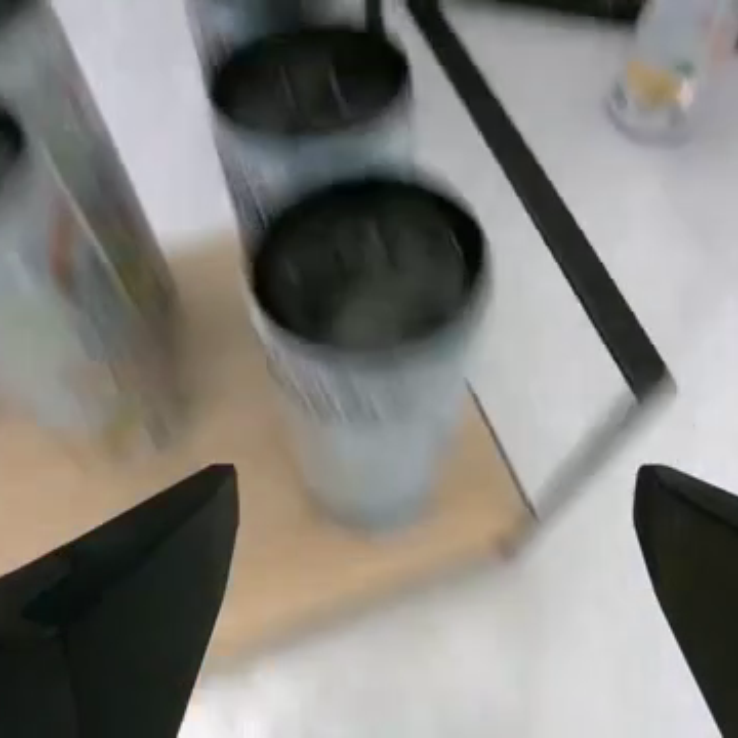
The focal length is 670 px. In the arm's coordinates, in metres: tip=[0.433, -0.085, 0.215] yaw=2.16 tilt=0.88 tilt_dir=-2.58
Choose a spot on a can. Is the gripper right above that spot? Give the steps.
Can: pixel (367, 263)
Spot straight below the gripper: (381, 667)
Offset right in the picture ≈ -0.011 m
Offset up in the picture ≈ 0.061 m
Picture right, in the arm's axes = (cos(yaw), sin(yaw)) = (cos(2.16), sin(2.16)) = (-0.556, 0.831)
Picture up, in the arm's axes = (-sin(yaw), cos(yaw)) = (-0.831, -0.556)
Move = offset right × picture right + offset up × picture up = -0.011 × (-0.556, 0.831) + 0.061 × (-0.831, -0.556) = (-0.045, -0.043) m
Target = tip + move = (0.433, -0.085) + (-0.045, -0.043) = (0.388, -0.128) m
Distance to move = √((-0.045)² + (-0.043)²) = 0.062 m
Lined up (within 0.02 m)? 0.062 ≥ 0.02, so no
